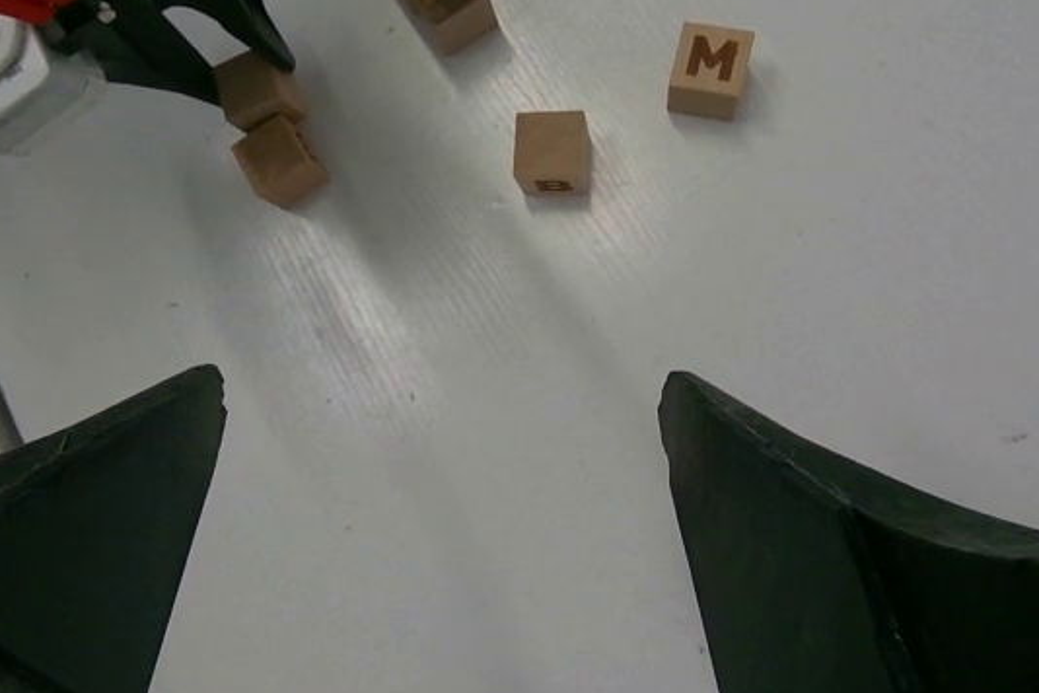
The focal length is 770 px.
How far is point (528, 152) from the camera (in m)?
0.33
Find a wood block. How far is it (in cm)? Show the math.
Pixel: (713, 57)
Opposite edges: (702, 115), (717, 28)
Apparent span = sqrt((717 - 702)^2 + (115 - 28)^2) = 88 px
Real span: about 3.6 cm
Distance from the camera = focal length * real span / apparent span = 770 * 3.6 / 88 = 31.5 cm
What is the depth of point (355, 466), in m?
0.36
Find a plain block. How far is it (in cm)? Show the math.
Pixel: (259, 92)
Opposite edges: (221, 97), (296, 83)
Apparent span = sqrt((296 - 221)^2 + (97 - 83)^2) = 76 px
Real span: about 3.6 cm
Distance from the camera = focal length * real span / apparent span = 770 * 3.6 / 76 = 36.5 cm
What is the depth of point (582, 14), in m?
0.37
